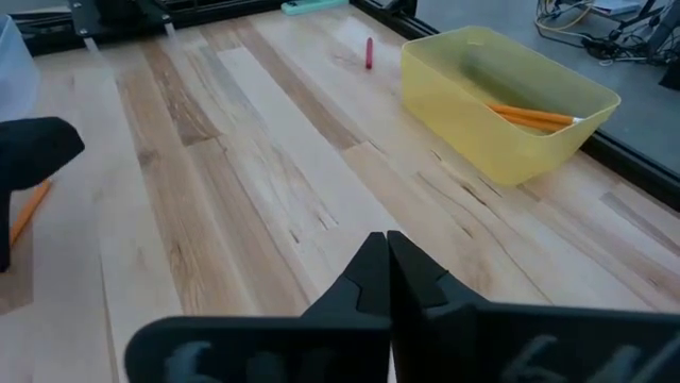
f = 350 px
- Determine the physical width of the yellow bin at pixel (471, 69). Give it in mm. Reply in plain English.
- In reality, the yellow bin at pixel (471, 69) is 194 millimeters wide.
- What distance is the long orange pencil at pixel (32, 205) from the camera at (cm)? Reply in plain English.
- The camera is separated from the long orange pencil at pixel (32, 205) by 29.6 centimeters.
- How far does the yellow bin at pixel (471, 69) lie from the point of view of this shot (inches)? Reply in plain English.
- From where the picture was taken, the yellow bin at pixel (471, 69) is about 17.3 inches away.
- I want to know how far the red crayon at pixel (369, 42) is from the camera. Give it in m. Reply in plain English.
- Seen from the camera, the red crayon at pixel (369, 42) lies at a depth of 0.513 meters.
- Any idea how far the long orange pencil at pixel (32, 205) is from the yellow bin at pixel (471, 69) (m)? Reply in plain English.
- Measured in 3D, the distance from the long orange pencil at pixel (32, 205) to the yellow bin at pixel (471, 69) is 0.485 meters.
